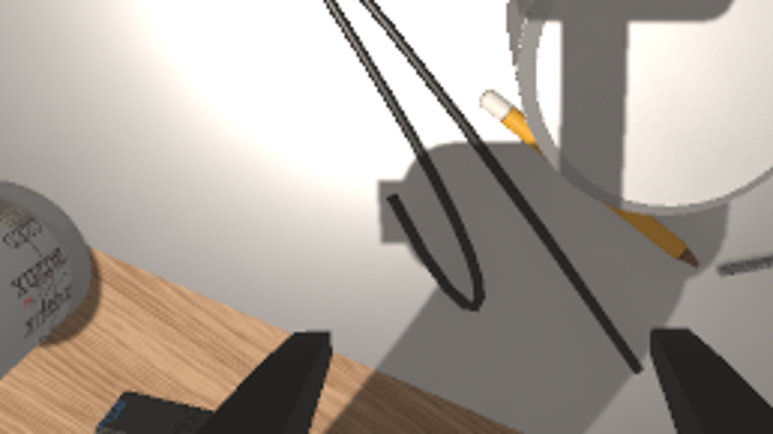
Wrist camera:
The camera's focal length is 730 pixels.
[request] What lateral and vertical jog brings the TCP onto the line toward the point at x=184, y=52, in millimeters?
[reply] Move 115mm left and 49mm up to align with the point at x=184, y=52.
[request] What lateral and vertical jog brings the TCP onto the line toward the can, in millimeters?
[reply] Move 40mm right and 67mm up to align with the can.
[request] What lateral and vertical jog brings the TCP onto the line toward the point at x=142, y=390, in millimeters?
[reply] Move 155mm left and 102mm down to align with the point at x=142, y=390.
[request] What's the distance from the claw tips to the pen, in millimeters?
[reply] Around 131mm to the pen.
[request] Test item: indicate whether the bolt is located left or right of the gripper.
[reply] My answer: right.
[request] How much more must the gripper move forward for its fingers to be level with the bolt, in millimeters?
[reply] Something like 117mm.
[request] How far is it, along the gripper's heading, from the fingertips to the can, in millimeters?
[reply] About 13mm along the axis.
